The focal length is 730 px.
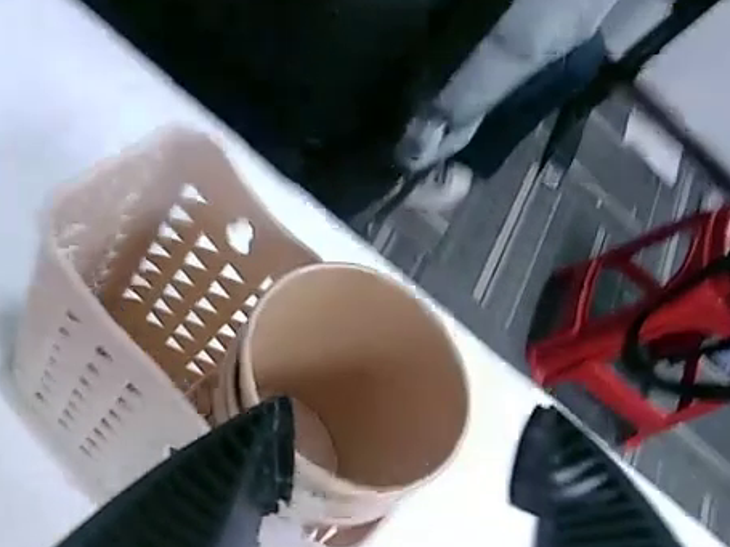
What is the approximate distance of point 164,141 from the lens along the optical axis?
0.266m

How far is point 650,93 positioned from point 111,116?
1.979 m

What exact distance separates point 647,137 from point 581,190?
0.387 metres

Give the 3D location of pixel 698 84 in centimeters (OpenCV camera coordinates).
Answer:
(88.2, -50.0, 202.6)

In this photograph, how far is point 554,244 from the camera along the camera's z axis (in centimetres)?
172.6

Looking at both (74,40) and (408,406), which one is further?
(74,40)

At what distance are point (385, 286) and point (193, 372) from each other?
15.1 centimetres

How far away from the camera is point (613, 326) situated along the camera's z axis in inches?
54.09

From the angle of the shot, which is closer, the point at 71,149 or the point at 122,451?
the point at 122,451

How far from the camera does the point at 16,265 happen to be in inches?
14.12

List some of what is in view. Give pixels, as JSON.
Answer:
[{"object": "basket", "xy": [116, 311]}]

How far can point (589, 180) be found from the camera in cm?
189.1

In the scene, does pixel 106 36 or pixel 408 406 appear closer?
pixel 408 406

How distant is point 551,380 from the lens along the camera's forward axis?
4.949ft

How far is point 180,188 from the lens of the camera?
288 millimetres

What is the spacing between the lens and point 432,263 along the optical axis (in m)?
1.515

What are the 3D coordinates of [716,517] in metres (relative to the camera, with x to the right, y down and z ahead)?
(0.759, 0.529, 1.619)

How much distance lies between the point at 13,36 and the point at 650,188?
186.9cm
